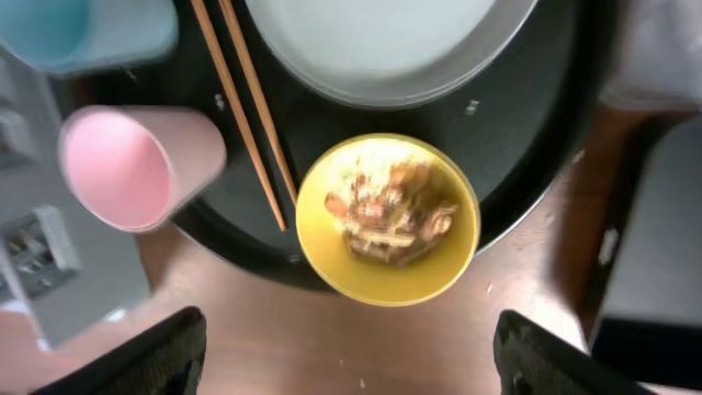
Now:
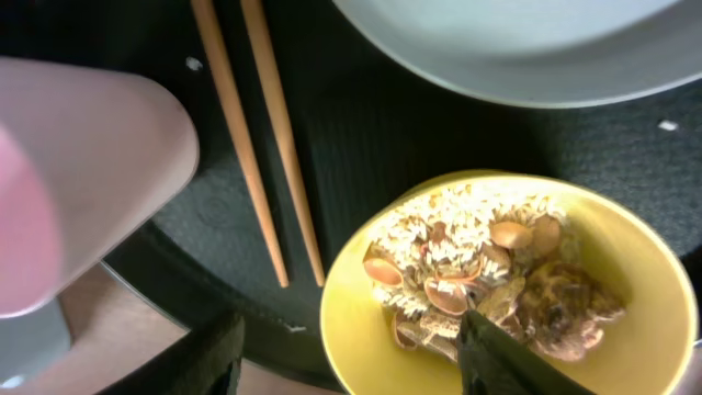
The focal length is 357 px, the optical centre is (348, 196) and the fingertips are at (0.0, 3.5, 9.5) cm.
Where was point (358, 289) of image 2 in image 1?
[321, 218]
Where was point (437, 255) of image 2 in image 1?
[362, 194]
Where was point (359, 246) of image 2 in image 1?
[317, 191]
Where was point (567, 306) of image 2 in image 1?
[425, 207]
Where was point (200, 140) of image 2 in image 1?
[226, 145]
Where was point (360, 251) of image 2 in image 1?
[321, 197]
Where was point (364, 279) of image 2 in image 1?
[327, 215]
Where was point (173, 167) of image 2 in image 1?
[213, 159]
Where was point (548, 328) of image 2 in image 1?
[416, 221]
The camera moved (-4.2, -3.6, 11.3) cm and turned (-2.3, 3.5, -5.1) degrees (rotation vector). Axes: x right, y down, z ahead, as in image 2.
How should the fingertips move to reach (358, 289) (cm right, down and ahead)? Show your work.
In image 1: (321, 218)
Lens distortion: small
Without the rotation = (321, 218) rotated by (2.3, -3.5, 5.1) degrees = (298, 200)
Parallax in y = 200 − 289 = -89 px
Pixels from centre = 200 − 196 = 4 px
Depth = (focal length × move down − pixels from centre × move ahead) / parallax = (357 × (-3.6) − 4 × 11.3) / (-89) = (-1285.2 − 45.2) / (-89) = -1330.4 / (-89) = 14.9 cm
Right of the camera = (x − centre x) × depth / focal length = (358 − 348) × 14.9 / 357 = 0.4 cm
Down from the camera = (y − centre y) × depth / focal length = (289 − 196) × 14.9 / 357 = 3.9 cm
From the fingertips = (right, down, depth) − fingertips = (0.4, 3.9, 14.9) − (0.0, 3.5, 9.5) = (0.4, 0.4, 5.4) cm
Is that point where the fingertips would close? no
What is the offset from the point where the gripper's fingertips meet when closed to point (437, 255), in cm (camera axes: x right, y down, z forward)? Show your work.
In image 1: (362, 194)
Lens distortion: small
Without the rotation = (362, 194) rotated by (2.3, -3.5, 5.1) degrees = (341, 180)
Parallax in x = 341 − 437 = -96 px
Pixels from centre = 341 − 348 = -7 px
Depth = (focal length × move right − pixels from centre × move ahead) / parallax = (357 × (-4.2) − (-7) × 11.3) / (-96) = (-1499.4 − (-79.1)) / (-96) = -1420.3 / (-96) = 14.8 cm
Right of the camera = (x − centre x) × depth / focal length = (437 − 348) × 14.8 / 357 = 3.7 cm
Down from the camera = (y − centre y) × depth / focal length = (255 − 196) × 14.8 / 357 = 2.4 cm
From the fingertips = (right, down, depth) − fingertips = (3.7, 2.4, 14.8) − (0.0, 3.5, 9.5) = (3.7, -1.1, 5.3) cm
Is that point where the fingertips would close? no
